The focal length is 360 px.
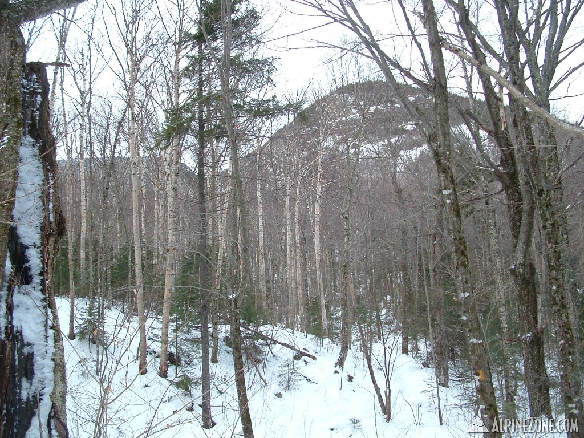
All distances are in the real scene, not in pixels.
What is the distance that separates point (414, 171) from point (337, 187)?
319 cm

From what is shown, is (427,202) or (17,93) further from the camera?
(427,202)

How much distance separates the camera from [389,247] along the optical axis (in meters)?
13.6

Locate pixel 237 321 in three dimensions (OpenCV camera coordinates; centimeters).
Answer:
(-92, 172, 611)

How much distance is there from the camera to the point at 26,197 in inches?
122

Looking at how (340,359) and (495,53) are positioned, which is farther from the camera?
(340,359)

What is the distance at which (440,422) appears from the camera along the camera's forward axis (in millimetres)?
7582

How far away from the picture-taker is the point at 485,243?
12.9 metres

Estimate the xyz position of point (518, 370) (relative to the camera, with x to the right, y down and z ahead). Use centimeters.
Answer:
(504, 338, 805)

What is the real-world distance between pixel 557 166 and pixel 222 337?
10.3 m

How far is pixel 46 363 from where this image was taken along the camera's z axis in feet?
9.55

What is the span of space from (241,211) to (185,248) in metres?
1.22

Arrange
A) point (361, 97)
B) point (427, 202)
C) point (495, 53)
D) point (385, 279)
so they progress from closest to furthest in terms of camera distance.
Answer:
1. point (495, 53)
2. point (427, 202)
3. point (361, 97)
4. point (385, 279)

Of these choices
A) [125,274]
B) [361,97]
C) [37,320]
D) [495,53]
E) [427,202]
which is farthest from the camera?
[125,274]

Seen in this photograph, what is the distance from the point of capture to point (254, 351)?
10.8 meters

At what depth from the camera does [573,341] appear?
16.1 ft

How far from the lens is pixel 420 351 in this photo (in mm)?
14227

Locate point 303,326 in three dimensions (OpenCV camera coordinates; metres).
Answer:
(0.48, 4.61, 15.56)

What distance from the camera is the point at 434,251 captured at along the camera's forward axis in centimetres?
1156

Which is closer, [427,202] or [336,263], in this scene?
[427,202]

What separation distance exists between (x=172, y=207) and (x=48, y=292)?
5.79 metres

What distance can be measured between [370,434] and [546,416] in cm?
306

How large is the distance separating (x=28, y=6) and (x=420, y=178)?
1190cm
